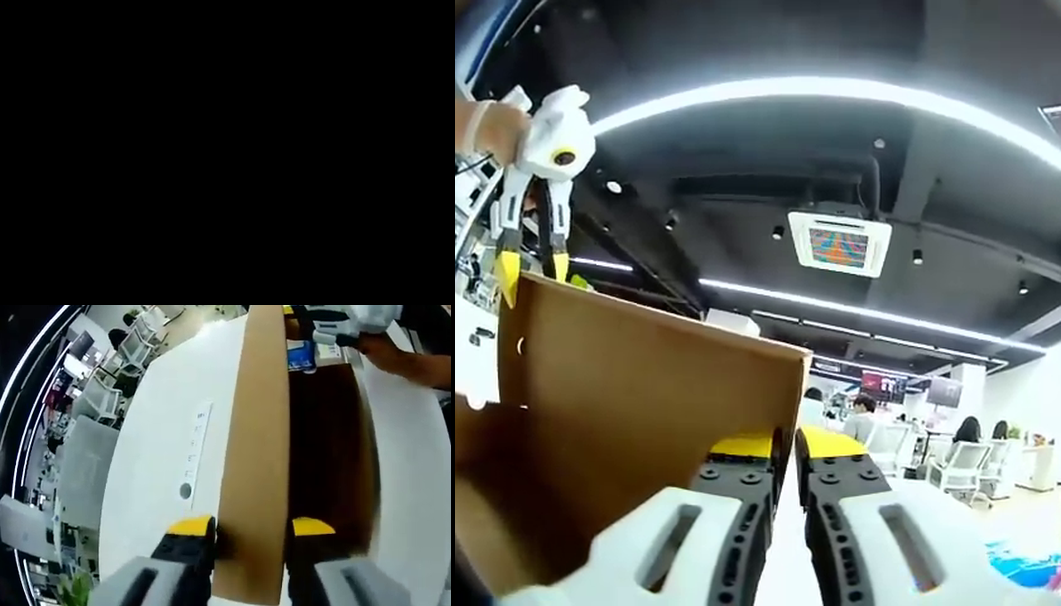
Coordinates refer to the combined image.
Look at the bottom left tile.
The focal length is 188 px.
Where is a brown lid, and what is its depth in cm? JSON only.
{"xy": [256, 451], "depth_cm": 11.5}
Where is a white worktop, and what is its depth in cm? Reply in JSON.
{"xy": [158, 451], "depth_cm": 56.4}
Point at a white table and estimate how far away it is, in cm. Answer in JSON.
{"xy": [163, 433], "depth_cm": 58.9}
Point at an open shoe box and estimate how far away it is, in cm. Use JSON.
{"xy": [330, 442], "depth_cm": 30.3}
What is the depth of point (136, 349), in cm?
221.9
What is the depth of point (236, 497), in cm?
10.7
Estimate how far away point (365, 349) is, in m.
0.214
